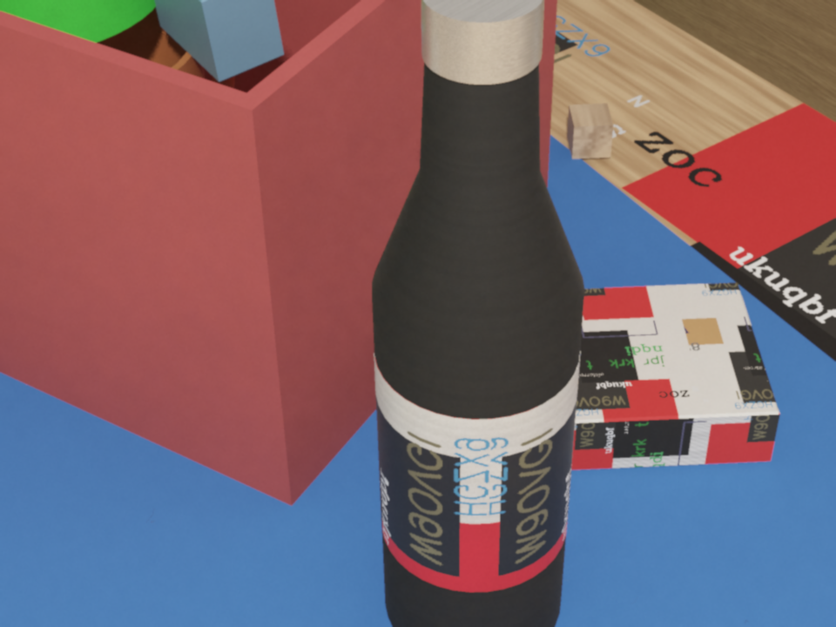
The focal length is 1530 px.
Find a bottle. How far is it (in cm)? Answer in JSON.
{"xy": [476, 340], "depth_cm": 40.6}
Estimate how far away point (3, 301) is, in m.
0.576
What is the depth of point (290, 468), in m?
0.542
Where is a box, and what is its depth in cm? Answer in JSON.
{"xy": [670, 380], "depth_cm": 56.2}
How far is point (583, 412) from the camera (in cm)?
55.0
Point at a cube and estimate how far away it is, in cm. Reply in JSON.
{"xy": [589, 131], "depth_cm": 70.4}
